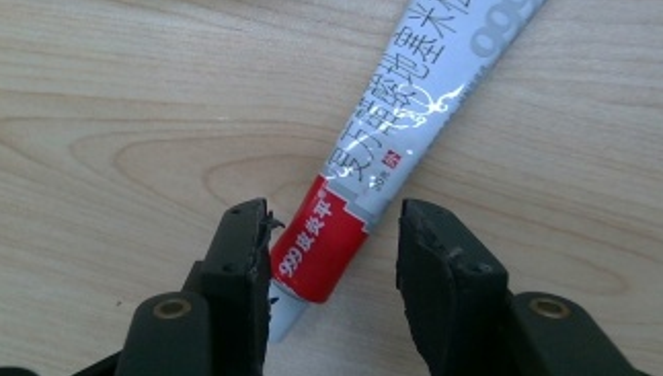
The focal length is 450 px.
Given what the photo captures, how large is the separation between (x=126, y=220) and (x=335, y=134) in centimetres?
7.3

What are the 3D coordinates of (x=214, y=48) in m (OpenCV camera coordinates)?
(-0.034, -0.041, 0.130)

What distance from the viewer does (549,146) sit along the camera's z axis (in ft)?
0.423

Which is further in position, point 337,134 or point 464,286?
point 337,134

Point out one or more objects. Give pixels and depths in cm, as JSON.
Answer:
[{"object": "white tube", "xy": [399, 128], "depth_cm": 12.0}]

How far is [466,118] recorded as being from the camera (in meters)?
0.129

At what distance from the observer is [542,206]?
0.431 feet

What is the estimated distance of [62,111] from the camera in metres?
0.135

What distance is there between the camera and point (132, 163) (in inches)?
5.36

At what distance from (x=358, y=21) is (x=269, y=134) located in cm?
4.0

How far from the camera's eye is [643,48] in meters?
0.124

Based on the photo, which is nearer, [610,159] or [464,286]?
[464,286]

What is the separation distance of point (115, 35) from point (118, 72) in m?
0.011

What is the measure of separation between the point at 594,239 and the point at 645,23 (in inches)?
2.28

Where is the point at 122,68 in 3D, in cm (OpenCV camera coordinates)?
(-6.4, -3.6, 13.2)

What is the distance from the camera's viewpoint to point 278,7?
0.418ft

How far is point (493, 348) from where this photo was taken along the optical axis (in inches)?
3.00
